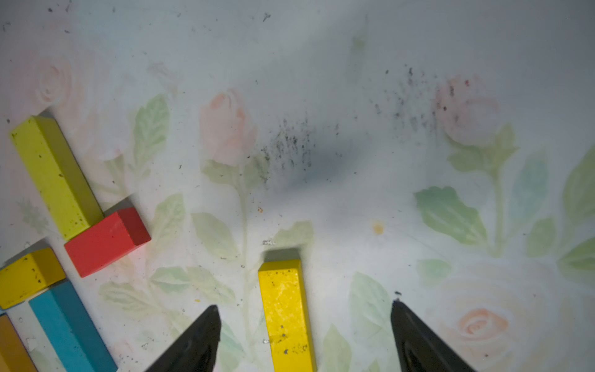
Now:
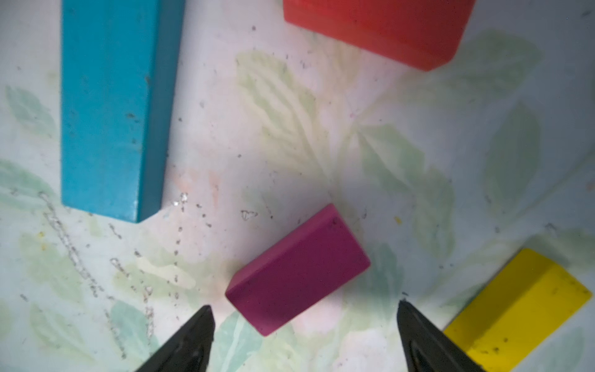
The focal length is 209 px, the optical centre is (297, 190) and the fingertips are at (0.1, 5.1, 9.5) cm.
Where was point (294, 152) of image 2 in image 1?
[138, 307]
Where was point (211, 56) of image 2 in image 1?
[92, 299]
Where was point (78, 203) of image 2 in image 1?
out of view
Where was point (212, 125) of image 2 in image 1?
[108, 321]
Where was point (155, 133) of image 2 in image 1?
[89, 344]
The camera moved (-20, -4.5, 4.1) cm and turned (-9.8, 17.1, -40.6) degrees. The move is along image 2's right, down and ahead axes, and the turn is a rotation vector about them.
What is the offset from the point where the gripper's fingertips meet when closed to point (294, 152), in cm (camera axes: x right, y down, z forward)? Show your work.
Match in image 1: (138, 307)
Lens distortion: small
With the camera's turn undone = (138, 307) rotated by (9.8, -17.1, 40.6) degrees = (-28, 103)
Shift in x = -28 - 294 = -322 px
Pixels from centre = -28 - 297 = -325 px
Depth = (focal length * move right - pixels from centre * move ahead) / shift = (209 * (-20) - (-325) * 4.1) / (-322) = (-4180 - (-1332.5)) / (-322) = -2847.5 / (-322) = 8.8 cm
Right of the camera = (x - centre x) * depth / focal length = (294 - 297) * 8.8 / 209 = -0.1 cm
Down from the camera = (y - centre y) * depth / focal length = (152 - 190) * 8.8 / 209 = -1.6 cm
From the fingertips = (right, down, depth) - fingertips = (-0.1, -1.6, 8.8) - (0.1, 5.1, 9.5) = (-0.2, -6.7, -0.7) cm
If I closed now, would that point be between the fingertips? no
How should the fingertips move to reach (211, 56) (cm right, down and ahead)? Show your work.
Match in image 1: (92, 299)
Lens distortion: small
With the camera's turn undone = (92, 299) rotated by (9.8, -17.1, 40.6) degrees = (-108, 41)
Shift in x = -108 - 211 = -319 px
Pixels from centre = -108 - 297 = -405 px
Depth = (focal length * move right - pixels from centre * move ahead) / shift = (209 * (-20) - (-405) * 4.1) / (-319) = (-4180 - (-1660.5)) / (-319) = -2519.5 / (-319) = 7.9 cm
Right of the camera ~ -3.3 cm
Down from the camera ~ -4.7 cm
From the fingertips = (right, down, depth) - fingertips = (-3.3, -4.7, 7.9) - (0.1, 5.1, 9.5) = (-3.4, -9.8, -1.6) cm
If I closed now, would that point be between the fingertips? no
